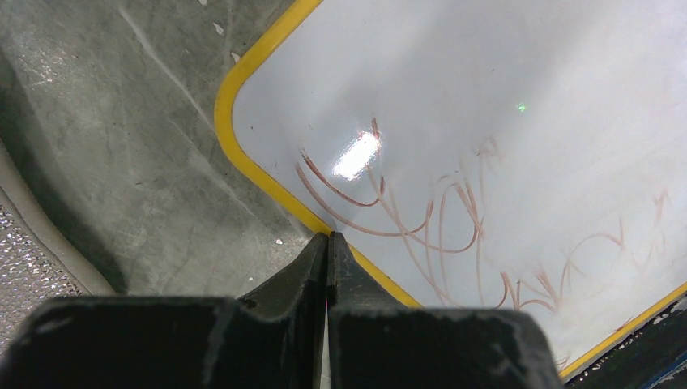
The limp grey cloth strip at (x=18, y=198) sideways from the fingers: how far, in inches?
Left by 3.9 inches.

